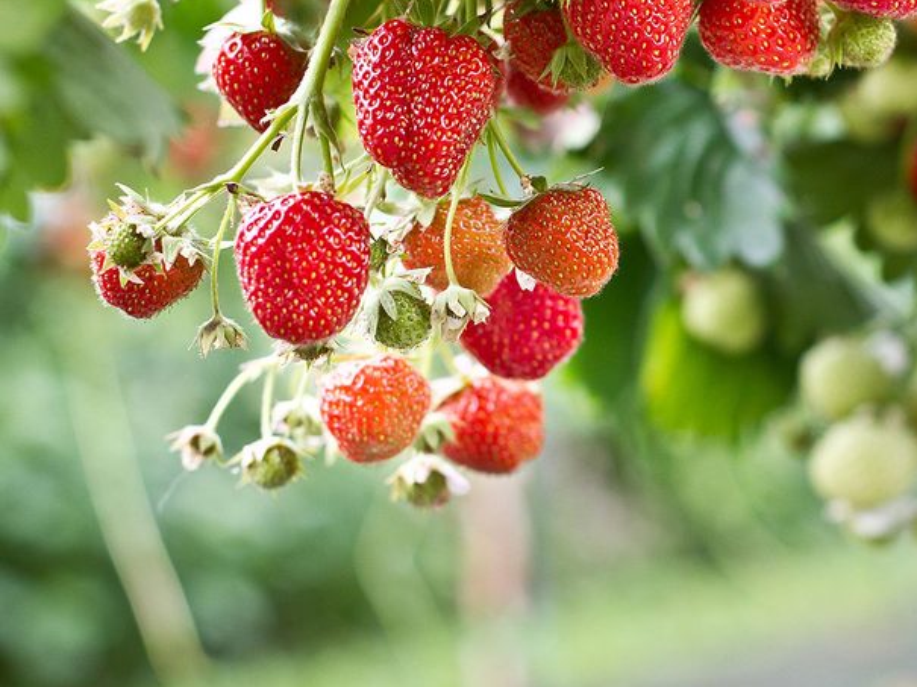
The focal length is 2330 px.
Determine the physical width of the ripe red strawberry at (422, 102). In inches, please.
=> 1.3 in
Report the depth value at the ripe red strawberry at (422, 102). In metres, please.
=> 0.451 m
